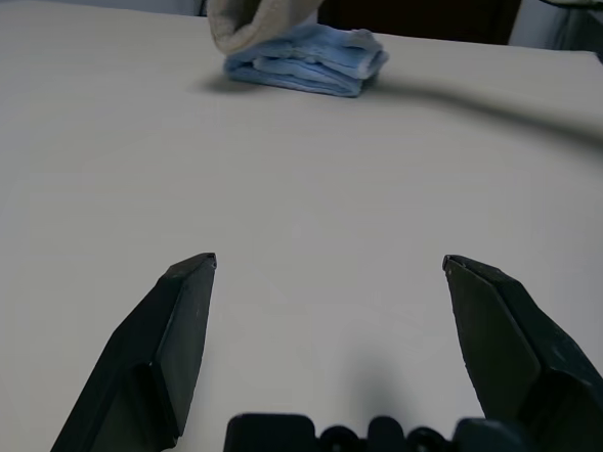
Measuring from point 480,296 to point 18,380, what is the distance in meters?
0.19

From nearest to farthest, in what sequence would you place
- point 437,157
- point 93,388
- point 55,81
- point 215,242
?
point 93,388 → point 215,242 → point 437,157 → point 55,81

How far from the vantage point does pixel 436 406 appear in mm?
164

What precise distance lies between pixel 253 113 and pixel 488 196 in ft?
0.79

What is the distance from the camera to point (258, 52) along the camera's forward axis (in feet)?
1.52

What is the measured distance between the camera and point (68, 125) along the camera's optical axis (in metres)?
0.38

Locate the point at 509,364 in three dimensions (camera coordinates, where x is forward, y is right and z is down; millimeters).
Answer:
(85, 44, 29)

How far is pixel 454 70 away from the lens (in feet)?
1.76

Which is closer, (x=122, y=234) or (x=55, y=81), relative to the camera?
(x=122, y=234)

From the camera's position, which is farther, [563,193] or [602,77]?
[602,77]

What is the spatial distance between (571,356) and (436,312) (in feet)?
0.42

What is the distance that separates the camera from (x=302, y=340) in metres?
0.19

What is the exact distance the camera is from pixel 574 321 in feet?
0.66

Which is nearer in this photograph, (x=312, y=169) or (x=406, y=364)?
(x=406, y=364)

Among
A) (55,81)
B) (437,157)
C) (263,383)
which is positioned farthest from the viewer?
(55,81)

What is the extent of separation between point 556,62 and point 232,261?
58.8cm

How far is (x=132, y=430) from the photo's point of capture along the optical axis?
74 millimetres

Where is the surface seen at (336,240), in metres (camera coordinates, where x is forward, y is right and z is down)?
(0.245, 0.021, 0.009)

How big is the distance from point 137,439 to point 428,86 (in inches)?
19.23

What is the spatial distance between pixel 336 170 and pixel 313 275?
0.397 ft

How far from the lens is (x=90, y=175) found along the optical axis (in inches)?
12.17

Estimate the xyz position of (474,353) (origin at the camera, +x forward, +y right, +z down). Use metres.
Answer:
(0.101, 0.043, 0.032)

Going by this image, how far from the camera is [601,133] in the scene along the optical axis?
0.39m
